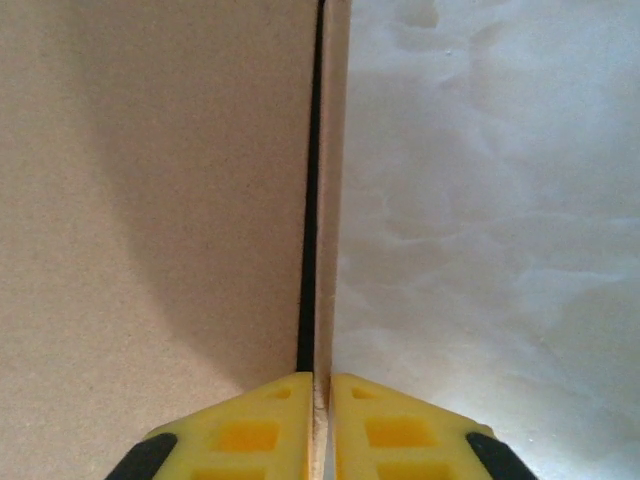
Q: how far are the fingertips from the box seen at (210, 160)?
A: roughly 0.072 m
